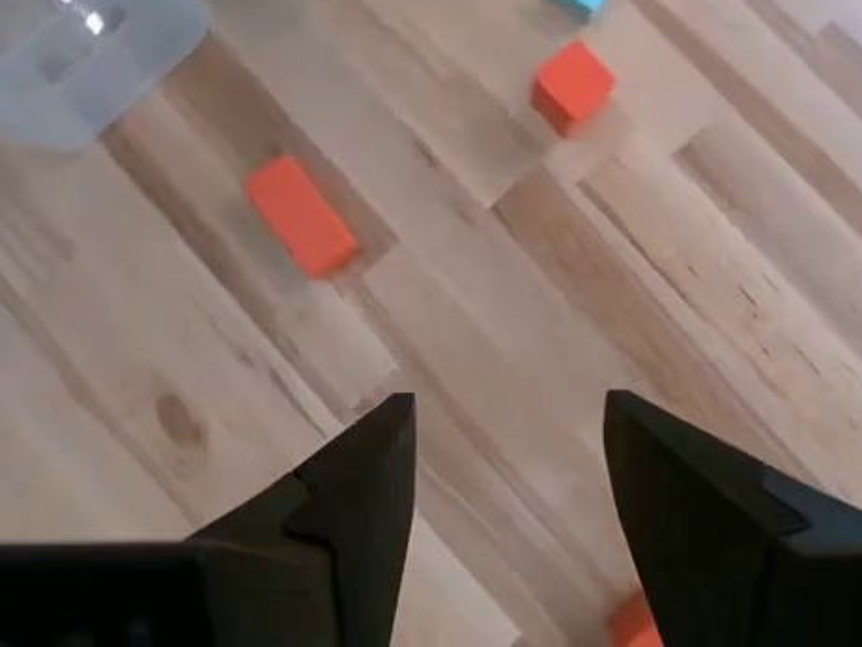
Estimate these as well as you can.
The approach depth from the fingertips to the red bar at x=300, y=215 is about 21.3 centimetres.
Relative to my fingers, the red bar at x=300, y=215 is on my left.
